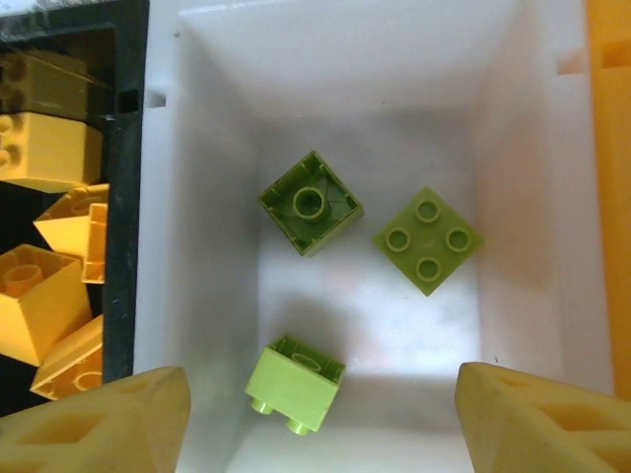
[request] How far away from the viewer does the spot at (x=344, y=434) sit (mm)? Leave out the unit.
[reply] 163
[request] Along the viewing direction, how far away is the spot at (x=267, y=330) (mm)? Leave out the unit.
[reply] 178
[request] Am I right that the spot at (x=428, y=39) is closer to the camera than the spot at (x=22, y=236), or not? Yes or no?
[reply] Yes.
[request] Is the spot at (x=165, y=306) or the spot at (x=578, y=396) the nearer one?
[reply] spot at (x=578, y=396)
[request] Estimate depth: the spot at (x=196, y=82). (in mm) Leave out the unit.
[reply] 123
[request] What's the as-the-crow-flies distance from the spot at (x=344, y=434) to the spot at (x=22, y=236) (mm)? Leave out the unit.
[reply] 183
